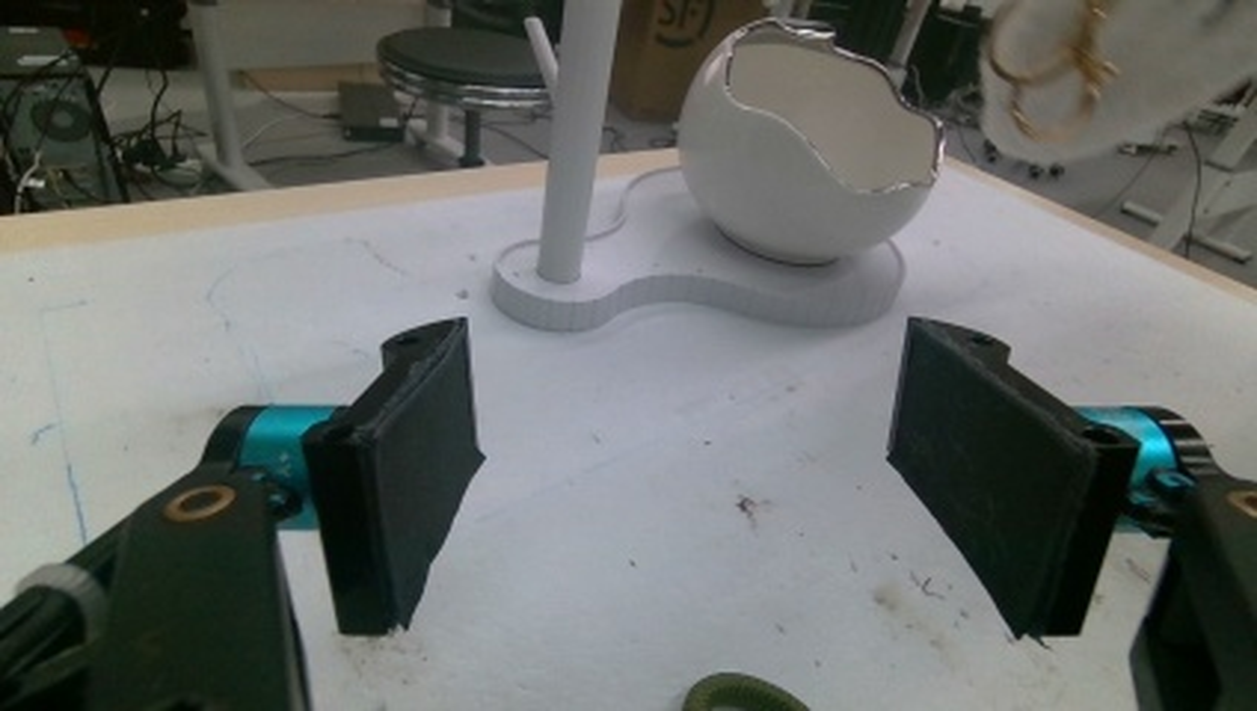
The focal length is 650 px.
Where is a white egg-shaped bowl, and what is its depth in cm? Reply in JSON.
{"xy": [810, 149], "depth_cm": 28.4}
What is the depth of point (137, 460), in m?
0.191
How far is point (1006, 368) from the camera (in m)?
0.088
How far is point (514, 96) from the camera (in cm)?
100.5
